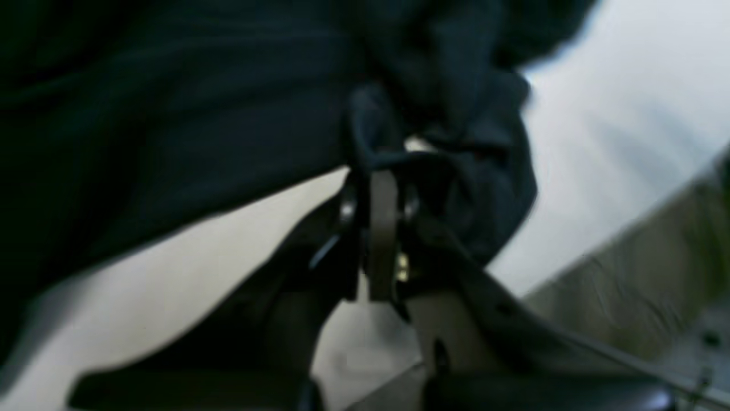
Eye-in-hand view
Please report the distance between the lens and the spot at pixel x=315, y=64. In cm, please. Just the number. 17.2
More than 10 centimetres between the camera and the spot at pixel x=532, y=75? yes
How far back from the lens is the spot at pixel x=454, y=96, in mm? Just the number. 176
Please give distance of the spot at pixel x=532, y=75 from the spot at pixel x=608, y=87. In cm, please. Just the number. 6.9
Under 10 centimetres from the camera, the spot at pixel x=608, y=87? no
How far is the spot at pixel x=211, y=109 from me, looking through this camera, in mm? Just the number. 159
